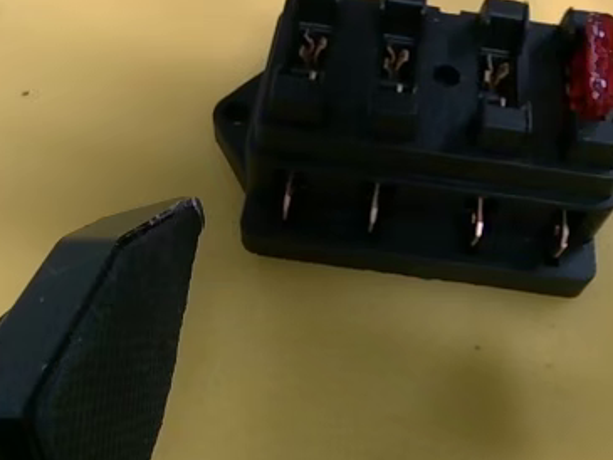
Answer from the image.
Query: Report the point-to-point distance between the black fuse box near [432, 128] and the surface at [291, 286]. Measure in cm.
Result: 3.9 centimeters.
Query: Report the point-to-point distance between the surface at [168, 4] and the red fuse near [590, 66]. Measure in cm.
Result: 9.8 centimeters.
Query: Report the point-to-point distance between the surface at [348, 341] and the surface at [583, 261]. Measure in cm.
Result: 4.6 centimeters.
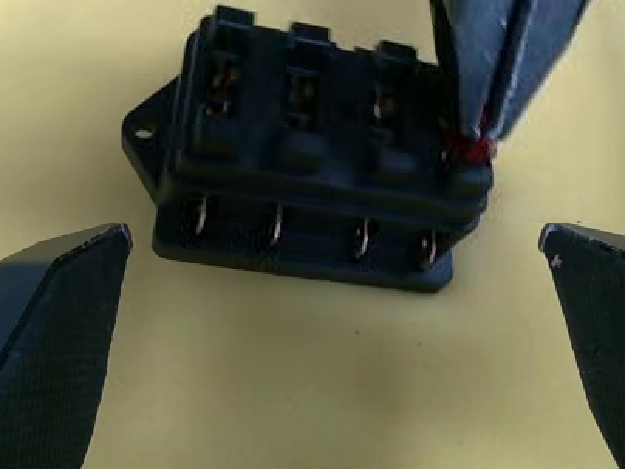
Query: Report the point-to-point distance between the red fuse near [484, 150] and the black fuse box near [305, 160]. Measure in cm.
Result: 3.3 centimeters.
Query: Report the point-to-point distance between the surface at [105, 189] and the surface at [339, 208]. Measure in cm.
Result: 5.4 centimeters.
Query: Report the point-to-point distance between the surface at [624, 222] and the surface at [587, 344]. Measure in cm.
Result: 5.8 centimeters.
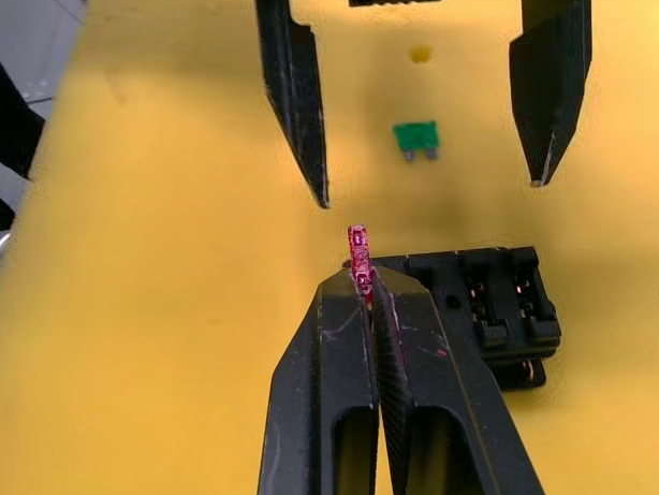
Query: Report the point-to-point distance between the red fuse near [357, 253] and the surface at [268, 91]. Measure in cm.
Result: 6.0 centimeters.
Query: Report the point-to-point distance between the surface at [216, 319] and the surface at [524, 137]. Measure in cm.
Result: 12.6 centimeters.
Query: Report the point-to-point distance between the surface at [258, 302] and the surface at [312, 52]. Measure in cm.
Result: 8.9 centimeters.
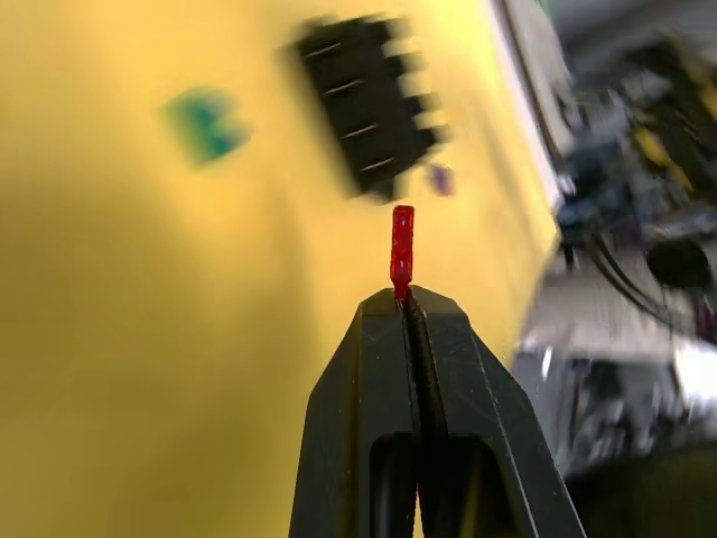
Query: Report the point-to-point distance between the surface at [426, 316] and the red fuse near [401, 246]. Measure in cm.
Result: 2.3 centimeters.
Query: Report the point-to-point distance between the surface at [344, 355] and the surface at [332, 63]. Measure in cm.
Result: 13.3 centimeters.
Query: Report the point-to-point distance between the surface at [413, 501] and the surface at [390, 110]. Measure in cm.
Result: 14.5 centimeters.
